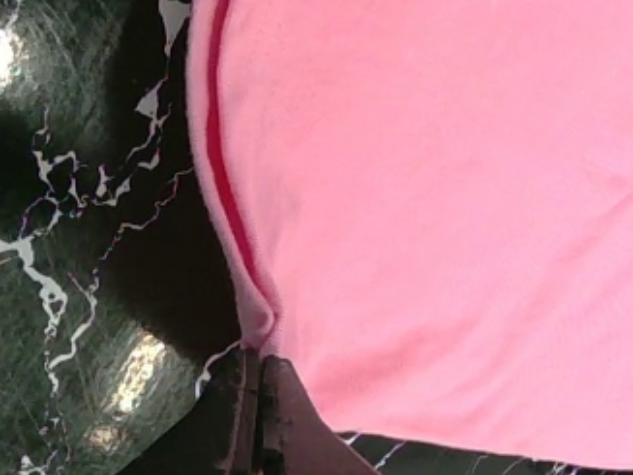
Q1. Report the depth difference of the pink cloth seen at (560, 113) with respect to pixel (37, 97). Answer in centimeters.
A1. 8.8 cm

Q2. Along the viewing direction, how far away is pixel (302, 456)? Answer in centimeters.
A2. 9.1 cm

Q3. Okay, pixel (461, 28) versus pixel (221, 227): which one's closer to the camera?
A3. Pixel (221, 227)

Q4. How far is pixel (595, 396) from the pink cloth seen at (560, 113)? Answer in centimeters.
A4. 14.0 cm

Q5. Work out how much farther pixel (595, 396) lies from the camera than pixel (206, 315) does. Answer in centimeters.
A5. 12.1 cm

